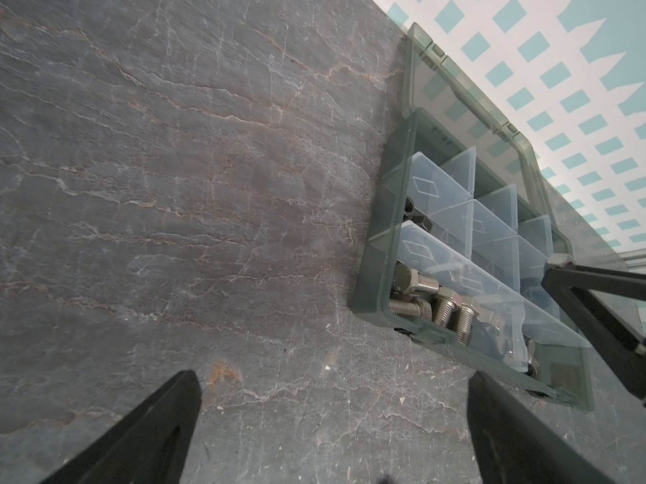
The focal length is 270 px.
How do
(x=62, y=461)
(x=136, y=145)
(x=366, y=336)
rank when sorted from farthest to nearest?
(x=366, y=336) > (x=136, y=145) > (x=62, y=461)

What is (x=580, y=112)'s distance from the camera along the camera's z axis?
0.43 meters

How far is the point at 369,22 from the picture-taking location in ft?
1.12

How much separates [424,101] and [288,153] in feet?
0.76

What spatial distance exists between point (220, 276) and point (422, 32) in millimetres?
419

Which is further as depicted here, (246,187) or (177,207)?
(246,187)

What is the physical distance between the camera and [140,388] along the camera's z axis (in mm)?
151

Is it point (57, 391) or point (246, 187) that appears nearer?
point (57, 391)

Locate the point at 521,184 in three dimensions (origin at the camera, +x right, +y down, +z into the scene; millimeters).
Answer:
(331, -90, 439)

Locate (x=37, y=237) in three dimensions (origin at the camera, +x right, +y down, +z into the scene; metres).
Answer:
(-0.149, -0.002, 0.145)

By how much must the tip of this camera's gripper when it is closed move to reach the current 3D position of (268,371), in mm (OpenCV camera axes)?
(-38, 32, 88)

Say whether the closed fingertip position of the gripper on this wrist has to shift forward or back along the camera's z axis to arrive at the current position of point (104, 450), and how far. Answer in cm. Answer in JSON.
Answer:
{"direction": "back", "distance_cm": 2.9}

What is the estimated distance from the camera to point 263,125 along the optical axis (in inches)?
8.94

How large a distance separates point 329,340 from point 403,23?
42.1cm

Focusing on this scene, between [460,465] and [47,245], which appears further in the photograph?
[460,465]

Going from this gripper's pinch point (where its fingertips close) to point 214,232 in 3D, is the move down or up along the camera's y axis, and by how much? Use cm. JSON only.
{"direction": "up", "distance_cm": 5.4}

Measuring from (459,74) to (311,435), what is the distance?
1.583 feet

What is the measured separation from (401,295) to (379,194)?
0.300 feet

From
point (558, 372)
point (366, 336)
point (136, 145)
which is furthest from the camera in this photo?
point (558, 372)

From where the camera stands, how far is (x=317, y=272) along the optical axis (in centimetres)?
21.9

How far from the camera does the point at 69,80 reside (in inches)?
6.60

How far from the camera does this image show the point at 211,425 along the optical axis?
0.16 metres

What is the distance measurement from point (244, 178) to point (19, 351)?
0.480 feet

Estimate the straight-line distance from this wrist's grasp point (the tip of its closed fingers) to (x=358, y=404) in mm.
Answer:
135

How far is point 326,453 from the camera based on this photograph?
0.19m

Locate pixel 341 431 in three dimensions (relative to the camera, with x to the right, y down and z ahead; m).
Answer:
(0.013, 0.127, 0.198)

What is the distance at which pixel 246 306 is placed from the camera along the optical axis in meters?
0.19
